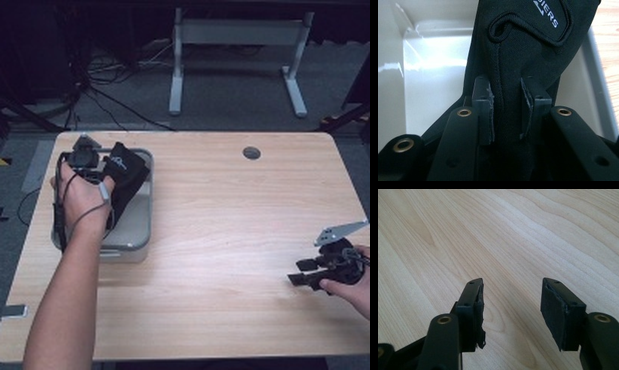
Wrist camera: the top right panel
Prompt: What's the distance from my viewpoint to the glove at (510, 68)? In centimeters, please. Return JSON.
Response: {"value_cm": 9.4}

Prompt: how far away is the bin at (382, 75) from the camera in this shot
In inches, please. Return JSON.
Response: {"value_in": 5.5}

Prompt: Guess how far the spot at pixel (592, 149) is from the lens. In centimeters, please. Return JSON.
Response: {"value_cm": 5.4}

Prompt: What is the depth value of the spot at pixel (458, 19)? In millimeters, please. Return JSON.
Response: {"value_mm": 215}

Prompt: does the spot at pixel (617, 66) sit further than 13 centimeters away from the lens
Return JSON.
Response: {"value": true}

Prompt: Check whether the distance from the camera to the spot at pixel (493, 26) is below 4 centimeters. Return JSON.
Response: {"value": false}

